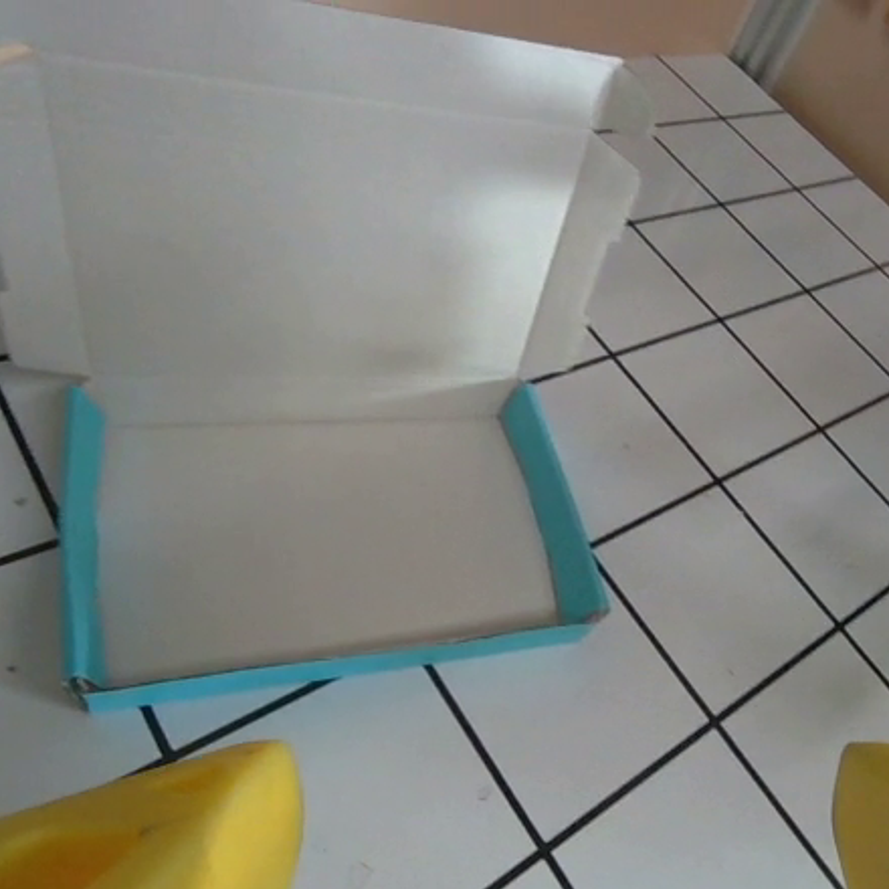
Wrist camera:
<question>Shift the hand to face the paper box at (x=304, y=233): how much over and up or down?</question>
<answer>left: 10.0 cm, then up: 2.4 cm</answer>
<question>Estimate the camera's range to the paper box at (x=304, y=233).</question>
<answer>30.9 cm</answer>
